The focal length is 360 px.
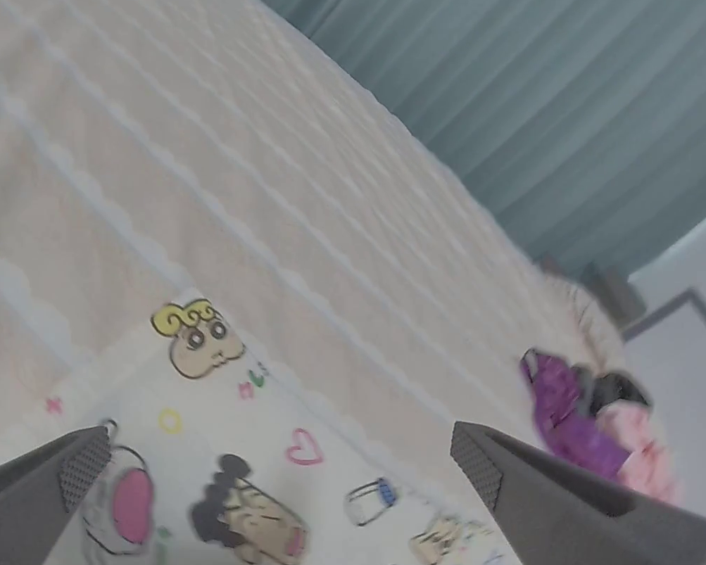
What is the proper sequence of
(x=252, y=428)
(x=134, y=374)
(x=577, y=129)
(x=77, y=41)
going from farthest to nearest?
(x=577, y=129), (x=77, y=41), (x=252, y=428), (x=134, y=374)

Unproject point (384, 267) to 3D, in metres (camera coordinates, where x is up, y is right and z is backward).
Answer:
(0.016, 0.034, -0.400)

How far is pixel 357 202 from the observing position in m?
0.451

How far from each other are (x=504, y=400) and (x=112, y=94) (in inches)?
20.62

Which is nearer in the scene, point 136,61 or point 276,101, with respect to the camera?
point 136,61

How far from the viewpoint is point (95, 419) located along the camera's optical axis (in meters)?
0.125

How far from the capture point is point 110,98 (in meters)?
0.234

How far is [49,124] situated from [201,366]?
193mm

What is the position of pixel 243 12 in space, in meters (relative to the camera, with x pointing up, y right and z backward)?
(0.613, -0.226, -0.673)

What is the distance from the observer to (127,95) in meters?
0.250

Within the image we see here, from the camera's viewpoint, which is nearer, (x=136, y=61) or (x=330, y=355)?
(x=330, y=355)

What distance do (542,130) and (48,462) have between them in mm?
1556

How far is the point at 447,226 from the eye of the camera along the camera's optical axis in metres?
0.688

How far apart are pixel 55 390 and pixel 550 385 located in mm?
596

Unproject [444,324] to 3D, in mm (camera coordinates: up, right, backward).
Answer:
(-49, 107, -431)

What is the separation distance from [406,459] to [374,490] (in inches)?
2.19

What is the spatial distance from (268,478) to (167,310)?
99 millimetres

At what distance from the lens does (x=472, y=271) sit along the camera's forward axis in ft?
2.091

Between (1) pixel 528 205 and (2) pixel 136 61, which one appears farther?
(1) pixel 528 205

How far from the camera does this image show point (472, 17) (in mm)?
1079

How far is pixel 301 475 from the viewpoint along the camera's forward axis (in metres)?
0.182

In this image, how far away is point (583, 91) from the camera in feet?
3.791

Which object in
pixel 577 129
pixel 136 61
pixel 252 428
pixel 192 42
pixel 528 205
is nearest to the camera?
pixel 252 428
